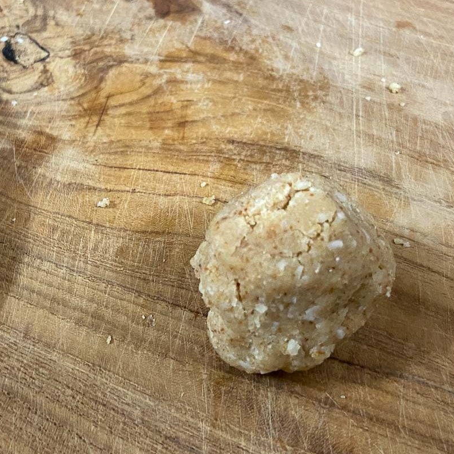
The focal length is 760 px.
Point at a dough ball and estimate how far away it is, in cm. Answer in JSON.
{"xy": [289, 273], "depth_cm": 15.7}
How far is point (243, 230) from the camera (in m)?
0.162
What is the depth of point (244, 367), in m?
0.173
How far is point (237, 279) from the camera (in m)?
0.161
